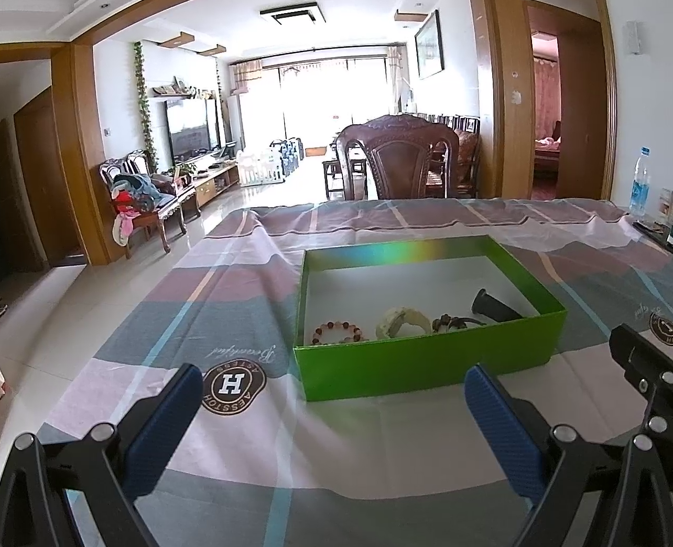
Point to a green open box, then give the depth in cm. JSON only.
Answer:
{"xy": [428, 363], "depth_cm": 28.2}

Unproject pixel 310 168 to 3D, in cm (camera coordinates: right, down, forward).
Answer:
(-43.9, -175.8, 518.3)

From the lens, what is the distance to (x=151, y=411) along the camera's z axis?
0.075 metres

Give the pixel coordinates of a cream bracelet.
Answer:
[403,320]

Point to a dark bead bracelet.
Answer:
[454,322]

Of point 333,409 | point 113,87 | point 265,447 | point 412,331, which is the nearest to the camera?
point 265,447

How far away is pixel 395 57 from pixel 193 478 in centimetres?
615.4

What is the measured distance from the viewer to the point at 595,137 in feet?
6.810

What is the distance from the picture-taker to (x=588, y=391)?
0.253 metres

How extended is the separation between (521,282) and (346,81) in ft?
18.934

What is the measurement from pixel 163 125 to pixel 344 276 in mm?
4271

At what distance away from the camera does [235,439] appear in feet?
0.861

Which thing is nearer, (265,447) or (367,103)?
(265,447)

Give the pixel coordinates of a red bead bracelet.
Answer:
(337, 331)

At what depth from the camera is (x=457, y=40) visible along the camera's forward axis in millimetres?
2497

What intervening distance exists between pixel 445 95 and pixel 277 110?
126.45 inches

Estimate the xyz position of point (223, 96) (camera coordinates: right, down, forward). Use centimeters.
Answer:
(-204.4, -319.6, 495.1)

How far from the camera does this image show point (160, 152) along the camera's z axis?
350.5cm

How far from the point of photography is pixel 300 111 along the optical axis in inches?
207.81

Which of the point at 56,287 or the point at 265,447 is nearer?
the point at 265,447

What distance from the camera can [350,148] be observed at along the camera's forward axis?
1.113m
